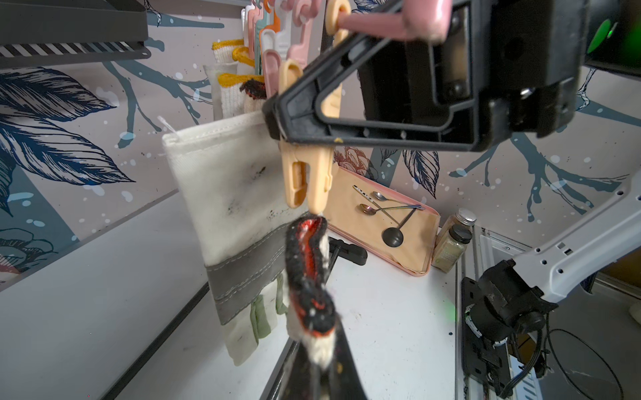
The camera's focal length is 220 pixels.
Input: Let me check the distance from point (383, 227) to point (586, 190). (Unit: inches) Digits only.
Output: 18.4
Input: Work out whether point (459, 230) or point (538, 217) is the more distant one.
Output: point (538, 217)
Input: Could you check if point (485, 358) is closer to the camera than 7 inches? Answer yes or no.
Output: No
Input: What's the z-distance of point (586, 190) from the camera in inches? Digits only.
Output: 20.6
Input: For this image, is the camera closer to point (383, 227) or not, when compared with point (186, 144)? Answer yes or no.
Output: No
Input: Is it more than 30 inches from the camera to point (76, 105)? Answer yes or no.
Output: No
